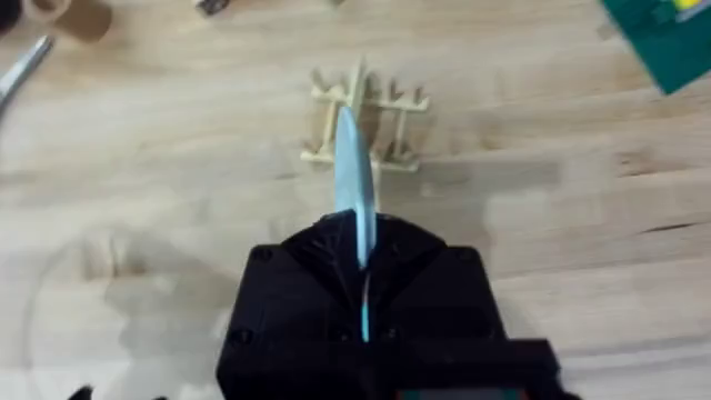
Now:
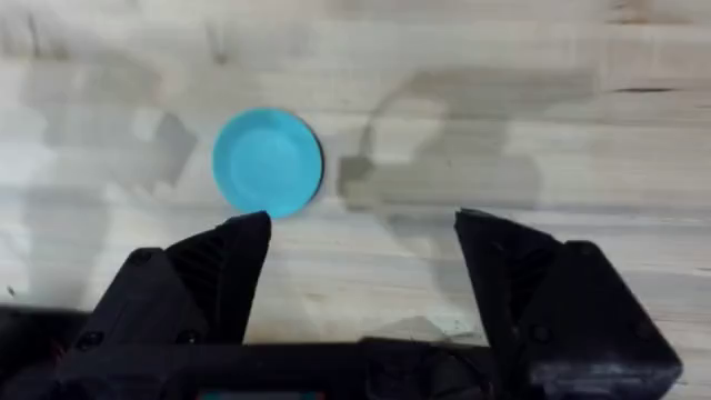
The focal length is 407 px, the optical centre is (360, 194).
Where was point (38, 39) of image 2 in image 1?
[117, 260]
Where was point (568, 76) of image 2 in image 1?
[598, 225]
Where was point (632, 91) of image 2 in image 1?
[659, 230]
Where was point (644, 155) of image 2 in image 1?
[690, 285]
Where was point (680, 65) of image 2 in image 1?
[693, 202]
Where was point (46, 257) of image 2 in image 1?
out of view
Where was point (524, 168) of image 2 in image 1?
[582, 314]
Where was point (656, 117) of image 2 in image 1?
[688, 249]
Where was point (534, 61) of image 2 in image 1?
[565, 217]
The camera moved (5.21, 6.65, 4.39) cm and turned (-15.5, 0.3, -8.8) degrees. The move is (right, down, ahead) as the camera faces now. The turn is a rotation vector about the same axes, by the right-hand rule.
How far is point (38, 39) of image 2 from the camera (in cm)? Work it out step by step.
Match in image 1: (117, 260)
Lens distortion: small
Without the rotation = (117, 260) rotated by (15.5, -0.3, 8.8) degrees = (114, 111)
Disparity in x = 114 − 38 = 76 px
Pixels from centre = 114 − 360 = -246 px
Depth = (focal length × move right − pixels from centre × move ahead) ÷ disparity = (407 × 5.21 − (-246) × 4.39) ÷ 76 = (2120.47 − (-1079.94)) ÷ 76 = 3200.41 ÷ 76 = 42.1 cm
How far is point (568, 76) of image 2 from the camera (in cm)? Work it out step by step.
Match in image 1: (598, 225)
Lens distortion: small
Without the rotation = (598, 225) rotated by (15.5, -0.3, 8.8) degrees = (597, 151)
Disparity in y = 151 − 76 = 75 px
Pixels from centre = 151 − 194 = -43 px
Depth = (focal length × move down − pixels from centre × move ahead) ÷ disparity = (407 × 6.65 − (-43) × 4.39) ÷ 75 = (2706.55 − (-188.77)) ÷ 75 = 2895.32 ÷ 75 = 38.6 cm
